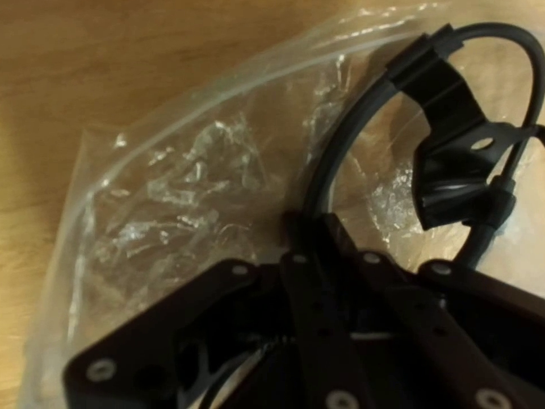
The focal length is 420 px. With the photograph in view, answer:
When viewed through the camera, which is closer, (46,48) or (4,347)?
(46,48)

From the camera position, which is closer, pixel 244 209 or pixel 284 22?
pixel 284 22

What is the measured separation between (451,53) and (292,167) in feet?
0.220

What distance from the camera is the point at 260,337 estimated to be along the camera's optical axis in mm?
125

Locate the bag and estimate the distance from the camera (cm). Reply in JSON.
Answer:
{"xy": [183, 187], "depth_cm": 14.9}

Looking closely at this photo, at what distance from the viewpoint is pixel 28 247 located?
0.143 m

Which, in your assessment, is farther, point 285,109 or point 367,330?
point 285,109

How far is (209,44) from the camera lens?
0.415ft

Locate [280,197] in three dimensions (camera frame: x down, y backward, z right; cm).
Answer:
(-0.3, -16.4, 0.3)

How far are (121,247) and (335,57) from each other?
0.103m

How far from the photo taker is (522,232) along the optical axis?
0.726ft

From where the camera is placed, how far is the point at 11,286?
0.149 m

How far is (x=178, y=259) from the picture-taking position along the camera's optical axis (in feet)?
0.537

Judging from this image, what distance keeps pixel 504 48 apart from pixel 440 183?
0.180 ft

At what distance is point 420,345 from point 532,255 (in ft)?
0.600

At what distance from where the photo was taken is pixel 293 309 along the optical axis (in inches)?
3.76

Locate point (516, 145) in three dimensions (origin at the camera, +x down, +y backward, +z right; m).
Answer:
(-0.024, -0.180, 0.100)

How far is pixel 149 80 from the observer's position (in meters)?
0.126
